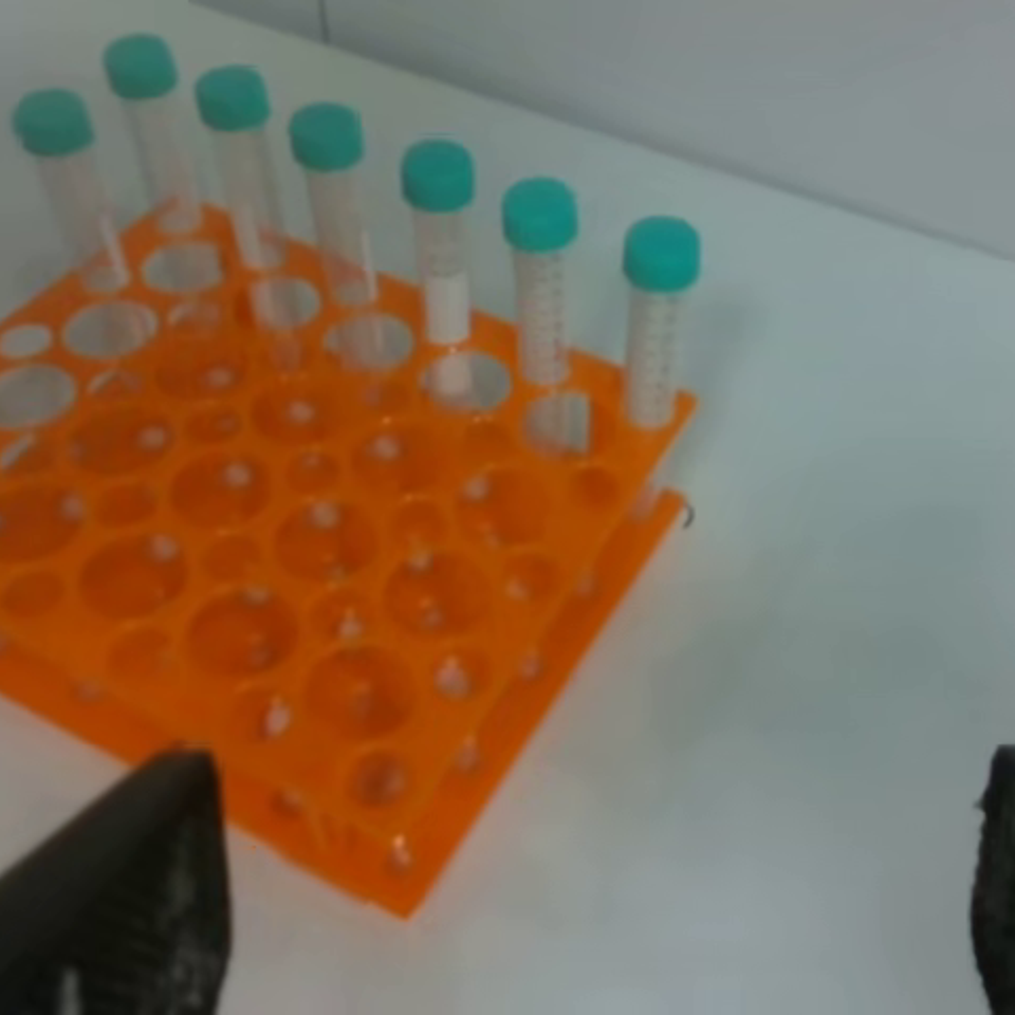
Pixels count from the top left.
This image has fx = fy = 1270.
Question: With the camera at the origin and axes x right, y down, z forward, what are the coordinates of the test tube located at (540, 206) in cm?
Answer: [-0.4, -8.1, 33.5]

